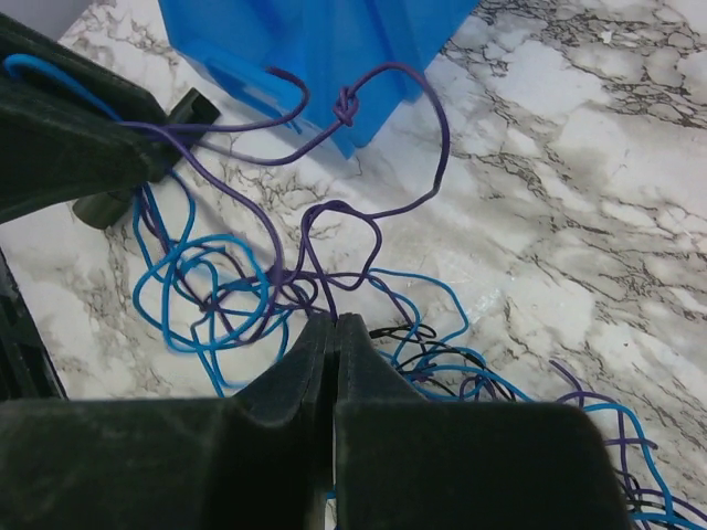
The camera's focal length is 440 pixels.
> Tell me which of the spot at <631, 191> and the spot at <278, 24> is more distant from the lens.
the spot at <278, 24>
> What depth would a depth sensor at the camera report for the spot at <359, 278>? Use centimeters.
24.9 cm
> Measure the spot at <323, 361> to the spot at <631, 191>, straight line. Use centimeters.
19.3 cm
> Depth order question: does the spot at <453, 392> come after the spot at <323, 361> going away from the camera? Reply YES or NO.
YES
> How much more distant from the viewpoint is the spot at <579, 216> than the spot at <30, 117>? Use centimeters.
12.2 cm
